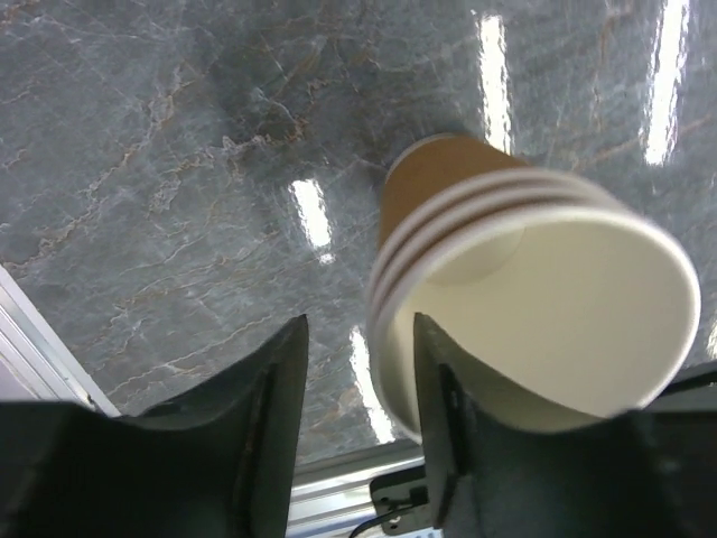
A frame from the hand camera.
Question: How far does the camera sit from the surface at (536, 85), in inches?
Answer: 7.8 inches.

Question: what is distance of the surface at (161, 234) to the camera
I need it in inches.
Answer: 8.4 inches.

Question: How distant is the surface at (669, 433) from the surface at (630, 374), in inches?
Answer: 4.8 inches.

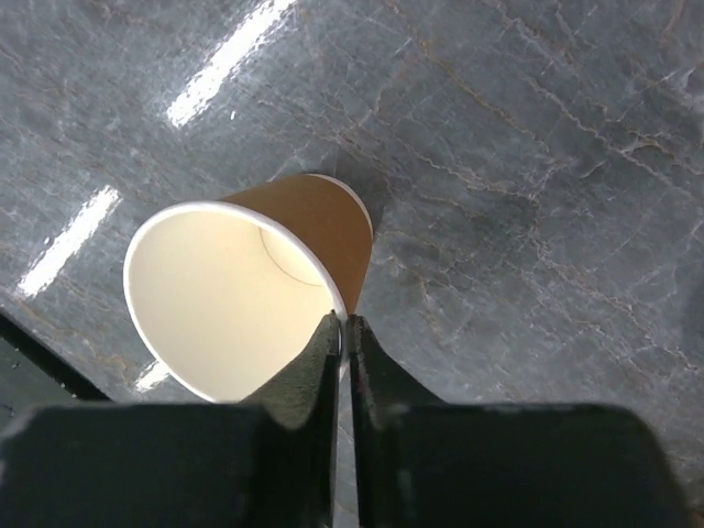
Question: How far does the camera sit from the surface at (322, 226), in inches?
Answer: 6.3 inches.

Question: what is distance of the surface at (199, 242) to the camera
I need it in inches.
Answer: 7.1 inches.

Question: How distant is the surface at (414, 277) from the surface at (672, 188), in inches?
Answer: 5.1 inches.

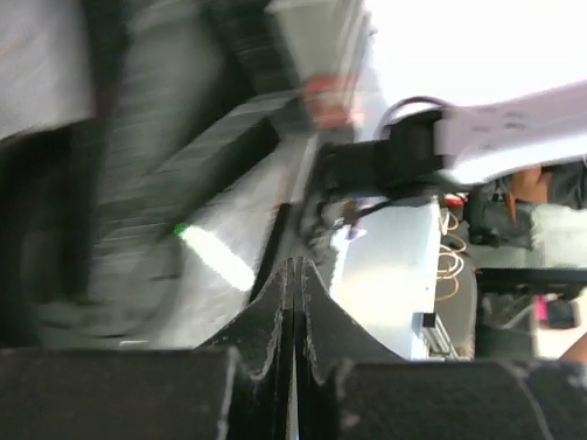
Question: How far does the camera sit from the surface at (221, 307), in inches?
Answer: 14.1 inches.

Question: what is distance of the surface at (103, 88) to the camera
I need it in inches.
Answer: 4.5 inches.

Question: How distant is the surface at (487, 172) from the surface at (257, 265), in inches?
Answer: 8.9 inches.

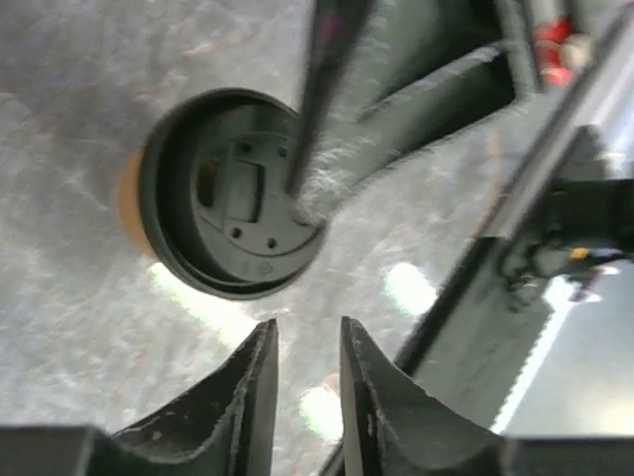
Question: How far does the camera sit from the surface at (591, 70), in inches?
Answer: 22.5 inches.

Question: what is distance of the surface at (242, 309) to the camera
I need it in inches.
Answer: 13.1 inches.

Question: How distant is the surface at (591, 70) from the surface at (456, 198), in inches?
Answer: 10.1 inches.

